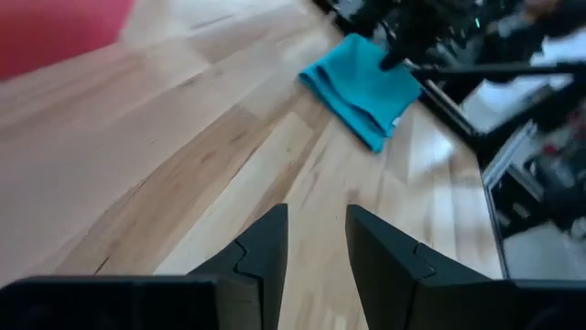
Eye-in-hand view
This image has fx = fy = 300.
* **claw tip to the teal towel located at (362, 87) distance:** 35.3 cm
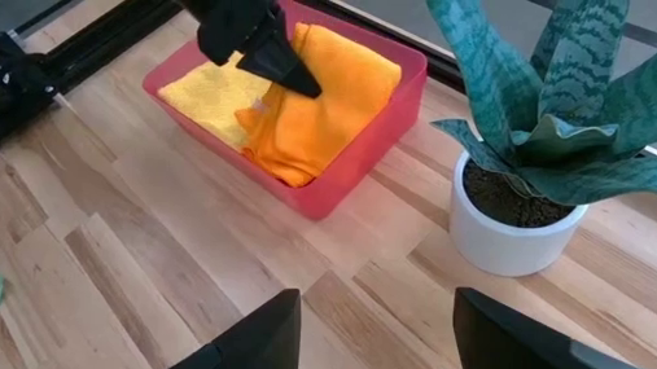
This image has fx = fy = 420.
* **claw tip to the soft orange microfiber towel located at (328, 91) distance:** 30.0 cm
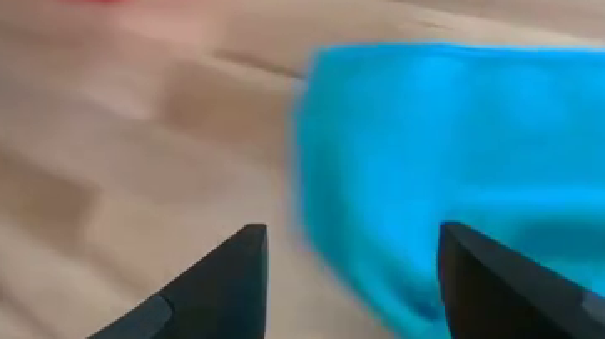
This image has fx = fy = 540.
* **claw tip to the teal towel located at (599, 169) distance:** 13.5 cm
